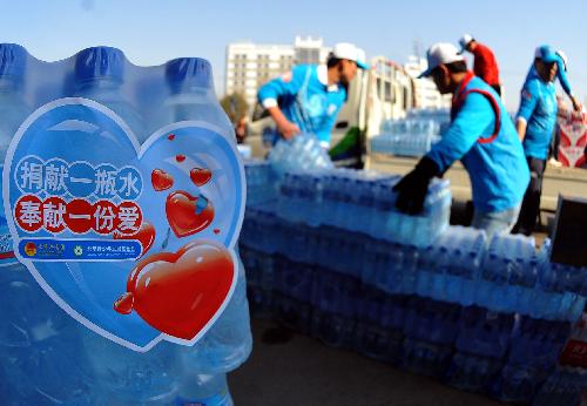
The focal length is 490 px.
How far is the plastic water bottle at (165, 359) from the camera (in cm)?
36.2
